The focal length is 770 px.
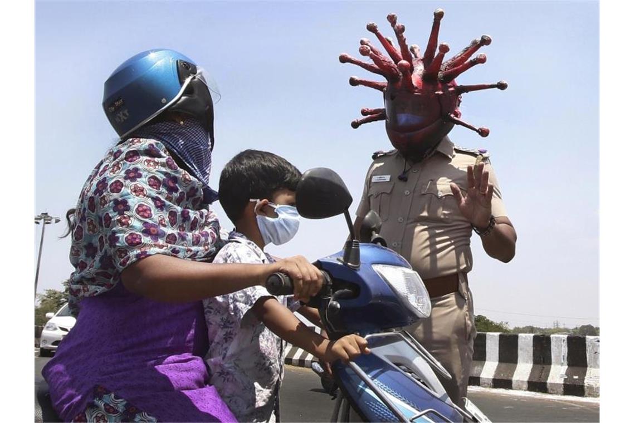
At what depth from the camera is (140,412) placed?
6.59ft

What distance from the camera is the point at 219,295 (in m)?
2.06

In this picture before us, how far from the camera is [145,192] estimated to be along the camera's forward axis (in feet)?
6.62

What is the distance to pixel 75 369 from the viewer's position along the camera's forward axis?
2066 mm

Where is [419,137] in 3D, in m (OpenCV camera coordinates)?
(0.52, -0.38, 3.97)

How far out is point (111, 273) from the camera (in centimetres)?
208

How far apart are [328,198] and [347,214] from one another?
106 millimetres

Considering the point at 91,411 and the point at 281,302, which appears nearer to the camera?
the point at 91,411

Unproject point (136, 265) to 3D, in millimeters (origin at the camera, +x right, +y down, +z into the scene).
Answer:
(-458, 136, 1960)

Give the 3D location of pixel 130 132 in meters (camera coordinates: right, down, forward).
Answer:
(-0.55, -0.23, 2.28)

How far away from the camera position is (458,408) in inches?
91.5

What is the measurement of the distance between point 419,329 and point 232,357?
168 centimetres

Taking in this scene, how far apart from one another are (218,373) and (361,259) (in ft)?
1.71

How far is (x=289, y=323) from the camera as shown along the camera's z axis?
2.16 metres

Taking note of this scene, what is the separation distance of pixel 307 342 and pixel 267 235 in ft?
1.71

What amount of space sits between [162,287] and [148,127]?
0.55 m

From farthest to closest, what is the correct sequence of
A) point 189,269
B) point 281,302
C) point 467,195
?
point 467,195, point 281,302, point 189,269

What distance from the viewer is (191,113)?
233 centimetres

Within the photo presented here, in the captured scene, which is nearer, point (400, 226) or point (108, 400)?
point (108, 400)

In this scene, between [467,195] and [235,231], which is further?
[467,195]

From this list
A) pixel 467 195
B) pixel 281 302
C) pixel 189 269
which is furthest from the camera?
pixel 467 195

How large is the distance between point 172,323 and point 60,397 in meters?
0.35

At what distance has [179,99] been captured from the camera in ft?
7.55
